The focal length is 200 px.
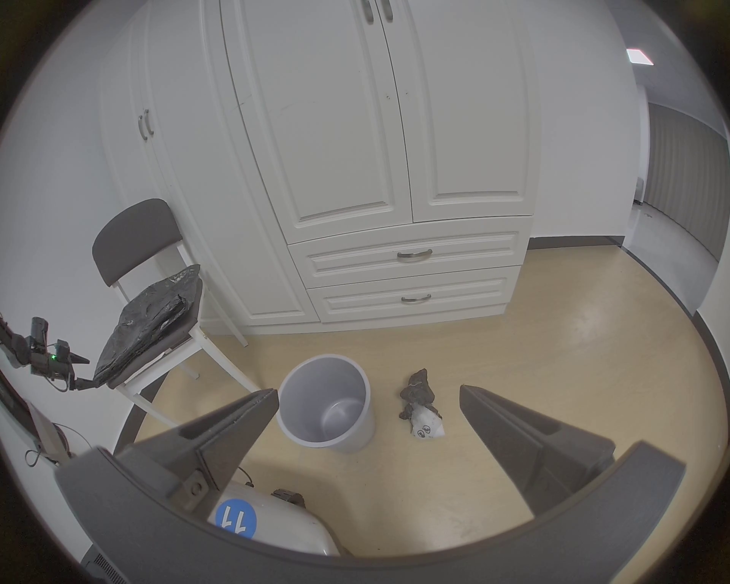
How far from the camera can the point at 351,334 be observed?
0.861 m

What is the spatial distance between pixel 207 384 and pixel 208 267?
1.846 ft

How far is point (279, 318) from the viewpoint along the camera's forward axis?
84.3 centimetres

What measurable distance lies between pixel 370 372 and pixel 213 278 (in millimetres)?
760

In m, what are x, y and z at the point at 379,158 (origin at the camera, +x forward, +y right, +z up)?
(0.440, 0.037, 0.340)

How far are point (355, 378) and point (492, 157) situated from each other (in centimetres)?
69.5

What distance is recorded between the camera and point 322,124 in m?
0.388

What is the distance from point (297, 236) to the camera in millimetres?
589

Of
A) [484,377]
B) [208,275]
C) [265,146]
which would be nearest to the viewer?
[265,146]

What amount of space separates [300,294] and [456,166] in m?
0.672

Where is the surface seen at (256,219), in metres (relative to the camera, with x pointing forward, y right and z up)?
(0.553, -0.341, 0.231)

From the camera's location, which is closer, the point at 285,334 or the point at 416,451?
the point at 416,451

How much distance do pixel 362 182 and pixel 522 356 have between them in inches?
31.69

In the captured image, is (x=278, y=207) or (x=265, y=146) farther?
(x=278, y=207)

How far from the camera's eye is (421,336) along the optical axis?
0.776 m

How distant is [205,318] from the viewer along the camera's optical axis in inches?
35.51

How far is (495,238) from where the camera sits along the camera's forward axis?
1.788 feet

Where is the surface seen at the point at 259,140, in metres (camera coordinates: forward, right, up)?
(0.406, -0.281, 0.406)

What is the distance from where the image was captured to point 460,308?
0.742m

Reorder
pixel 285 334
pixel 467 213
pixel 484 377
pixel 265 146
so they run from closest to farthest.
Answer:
pixel 265 146 → pixel 467 213 → pixel 484 377 → pixel 285 334

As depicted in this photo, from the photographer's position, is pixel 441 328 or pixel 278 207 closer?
pixel 278 207

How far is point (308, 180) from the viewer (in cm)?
48.0

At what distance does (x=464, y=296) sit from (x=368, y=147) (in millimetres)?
597
